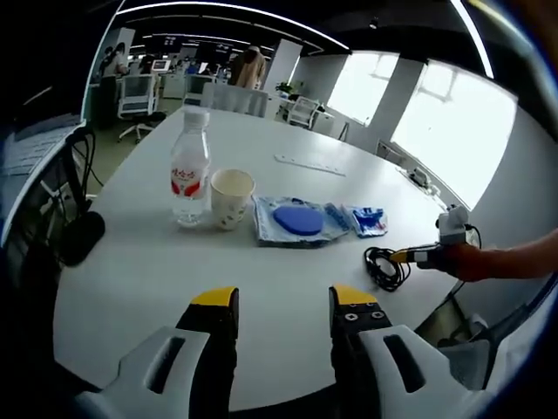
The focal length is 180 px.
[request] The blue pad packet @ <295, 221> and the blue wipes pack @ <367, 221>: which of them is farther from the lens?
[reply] the blue wipes pack
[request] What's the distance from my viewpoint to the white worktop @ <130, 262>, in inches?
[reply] 6.8 in
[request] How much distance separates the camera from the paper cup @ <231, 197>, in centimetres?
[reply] 23.6 cm
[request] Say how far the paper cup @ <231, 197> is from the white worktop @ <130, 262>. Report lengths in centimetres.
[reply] 17.3 cm
